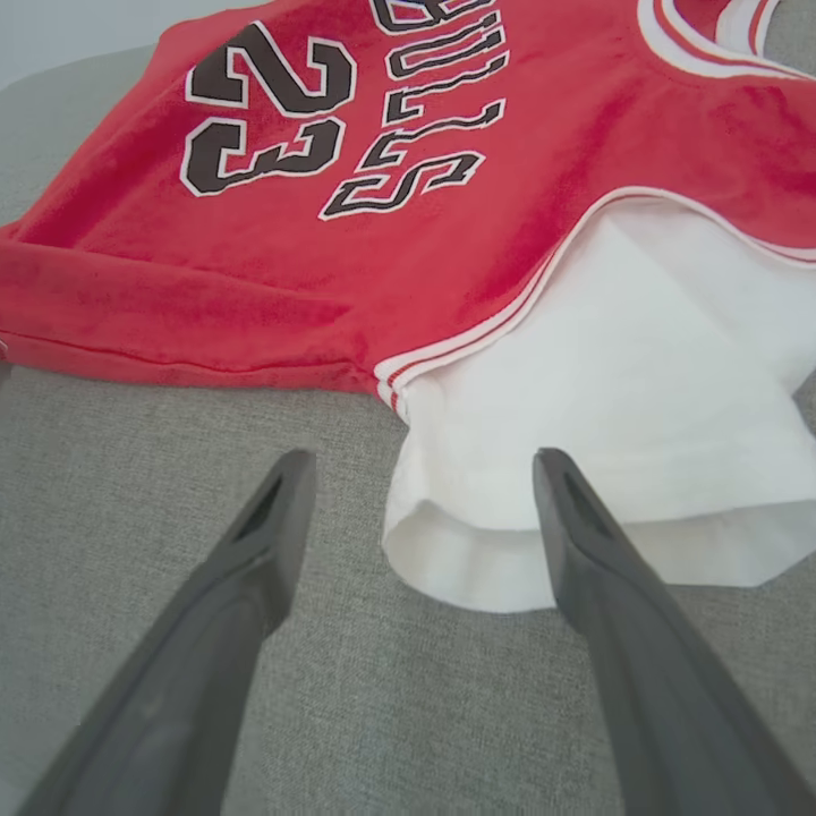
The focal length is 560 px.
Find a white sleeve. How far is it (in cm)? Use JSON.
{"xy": [662, 353], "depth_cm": 13.5}
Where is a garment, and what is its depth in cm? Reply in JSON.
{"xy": [495, 211], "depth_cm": 19.9}
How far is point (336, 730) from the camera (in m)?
0.155
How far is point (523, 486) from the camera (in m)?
0.133
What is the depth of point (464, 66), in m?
0.255
